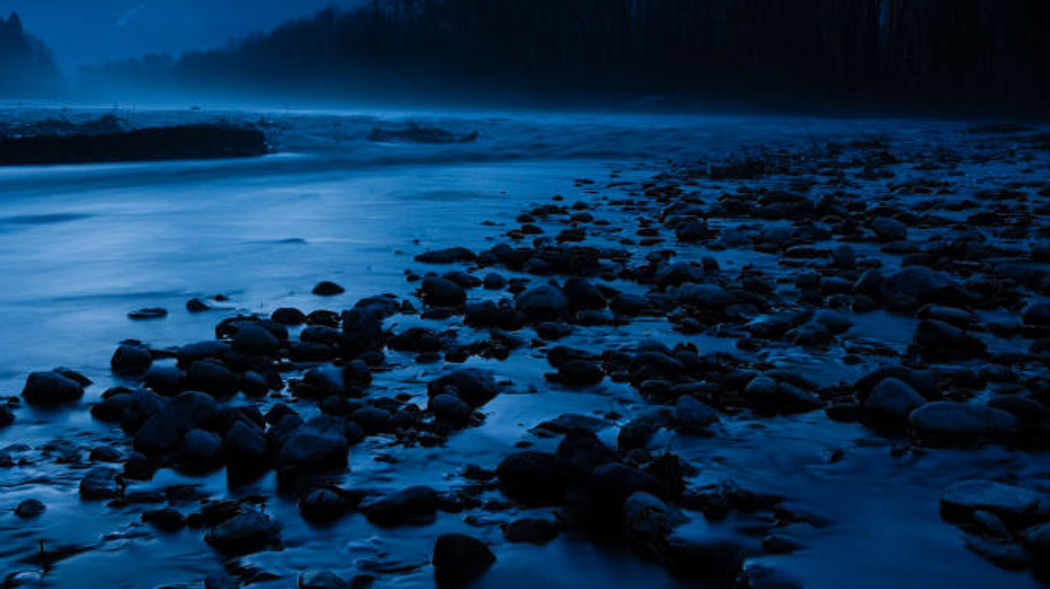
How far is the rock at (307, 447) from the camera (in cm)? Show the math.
Edge pixels: (277, 447), (349, 447)
Real size ≈ 25.5 cm
Apparent size = 349 - 277 = 72 px
Focal length ≈ 900 px
Distance = focal length · real size / apparent size = 900 · 25.5 / 72 = 318.8 cm
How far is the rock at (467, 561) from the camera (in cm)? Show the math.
Edge pixels: (431, 560), (495, 560)
Real size ≈ 17.9 cm
Apparent size = 495 - 431 = 64 px
Distance = focal length · real size / apparent size = 900 · 17.9 / 64 = 251.7 cm
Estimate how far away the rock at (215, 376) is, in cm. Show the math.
Edge pixels: (184, 369), (240, 386)
Real size ≈ 25.9 cm
Apparent size = √((240 - 184)² + (386 - 369)²) = 59 px
Distance = focal length · real size / apparent size = 900 · 25.9 / 59 = 395.1 cm
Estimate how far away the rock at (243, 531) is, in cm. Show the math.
Edge pixels: (207, 543), (277, 523)
Real size ≈ 21.7 cm
Apparent size = √((277 - 207)² + (543 - 523)²) = 73 px
Distance = focal length · real size / apparent size = 900 · 21.7 / 73 = 267.5 cm
